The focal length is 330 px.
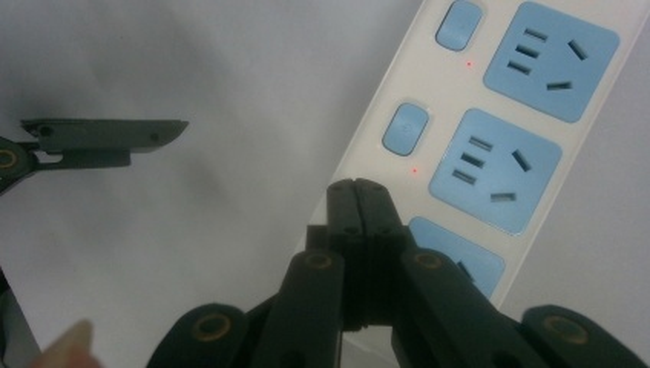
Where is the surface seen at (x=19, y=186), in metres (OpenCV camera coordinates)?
(-0.155, 0.001, 0.168)

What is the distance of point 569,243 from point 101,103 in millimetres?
223

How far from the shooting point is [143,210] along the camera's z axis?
0.522ft

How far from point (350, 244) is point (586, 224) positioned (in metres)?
0.117

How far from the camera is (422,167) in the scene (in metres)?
0.116

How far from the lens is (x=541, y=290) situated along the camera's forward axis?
13.4 cm

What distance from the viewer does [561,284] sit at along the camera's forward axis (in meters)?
0.134

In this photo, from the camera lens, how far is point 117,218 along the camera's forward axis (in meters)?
0.161

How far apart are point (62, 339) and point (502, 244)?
19.7 centimetres

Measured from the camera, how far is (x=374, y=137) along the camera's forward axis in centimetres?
11.9

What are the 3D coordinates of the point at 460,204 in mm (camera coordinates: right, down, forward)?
(46, 7, 113)

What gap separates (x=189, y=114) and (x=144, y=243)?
6.5cm

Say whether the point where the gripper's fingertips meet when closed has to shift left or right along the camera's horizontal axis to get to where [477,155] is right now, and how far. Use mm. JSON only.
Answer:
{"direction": "right", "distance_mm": 44}

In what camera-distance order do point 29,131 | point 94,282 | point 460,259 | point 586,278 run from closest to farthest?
1. point 29,131
2. point 460,259
3. point 586,278
4. point 94,282

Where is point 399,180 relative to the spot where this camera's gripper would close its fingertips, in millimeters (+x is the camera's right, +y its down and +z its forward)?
(17, -8, 4)

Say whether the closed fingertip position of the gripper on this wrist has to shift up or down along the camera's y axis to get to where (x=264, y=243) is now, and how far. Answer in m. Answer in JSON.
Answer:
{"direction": "down", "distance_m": 0.020}

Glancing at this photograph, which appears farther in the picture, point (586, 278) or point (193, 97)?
point (193, 97)

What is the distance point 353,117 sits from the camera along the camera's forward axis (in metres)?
0.150

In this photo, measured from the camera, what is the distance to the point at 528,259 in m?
0.136

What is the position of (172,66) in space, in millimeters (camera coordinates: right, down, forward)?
(-75, -58, 163)

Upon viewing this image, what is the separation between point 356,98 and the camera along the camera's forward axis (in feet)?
0.493

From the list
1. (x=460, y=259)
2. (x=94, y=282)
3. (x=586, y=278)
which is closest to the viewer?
(x=460, y=259)

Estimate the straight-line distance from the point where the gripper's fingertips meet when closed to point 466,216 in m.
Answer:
0.040

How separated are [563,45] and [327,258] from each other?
110 millimetres

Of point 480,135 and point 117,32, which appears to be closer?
point 480,135

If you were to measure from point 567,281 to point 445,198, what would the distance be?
0.069 m

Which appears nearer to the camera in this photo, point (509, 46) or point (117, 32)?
point (509, 46)
